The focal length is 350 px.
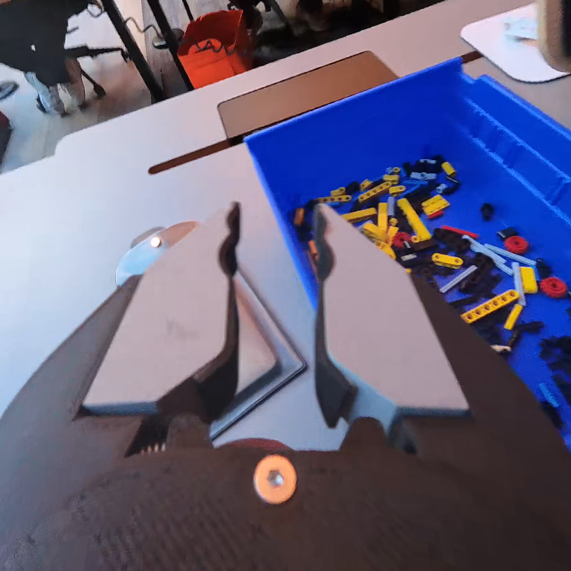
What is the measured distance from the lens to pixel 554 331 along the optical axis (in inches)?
10.86

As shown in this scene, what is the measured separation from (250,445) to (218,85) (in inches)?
20.45

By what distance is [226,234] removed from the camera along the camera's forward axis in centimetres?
10.9

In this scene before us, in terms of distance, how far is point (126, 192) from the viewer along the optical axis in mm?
447

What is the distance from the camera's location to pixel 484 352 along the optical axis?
76mm

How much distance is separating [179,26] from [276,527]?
3149mm

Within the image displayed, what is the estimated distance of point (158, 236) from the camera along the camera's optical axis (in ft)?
1.210

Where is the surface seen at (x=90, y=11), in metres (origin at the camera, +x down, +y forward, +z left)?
(-2.396, 2.653, 1.699)

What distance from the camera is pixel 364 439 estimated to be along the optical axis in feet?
0.204

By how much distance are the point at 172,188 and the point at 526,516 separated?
0.449 metres

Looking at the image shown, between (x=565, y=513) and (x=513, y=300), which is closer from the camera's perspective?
(x=565, y=513)

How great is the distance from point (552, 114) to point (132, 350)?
49.2cm

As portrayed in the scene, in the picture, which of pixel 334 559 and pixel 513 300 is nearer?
pixel 334 559

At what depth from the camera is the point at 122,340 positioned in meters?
0.077

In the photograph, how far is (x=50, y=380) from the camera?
7.0cm

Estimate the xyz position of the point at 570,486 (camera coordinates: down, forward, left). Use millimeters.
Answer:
(29, 59, -43)
